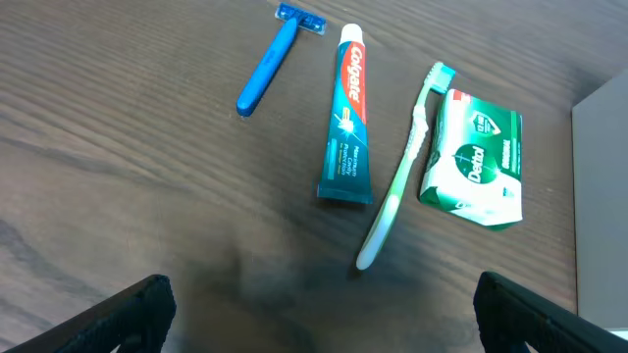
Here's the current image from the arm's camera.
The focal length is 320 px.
If the green-labelled packet located at <472, 180> tows the toothpaste tube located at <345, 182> behind it, which way is the pair heading in the image, left or right? Format: JSON
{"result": "right"}
A card covers exactly one half of the image, left or right. Which half must it be if the green-labelled packet located at <472, 180> is hidden? Format: JSON
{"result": "right"}
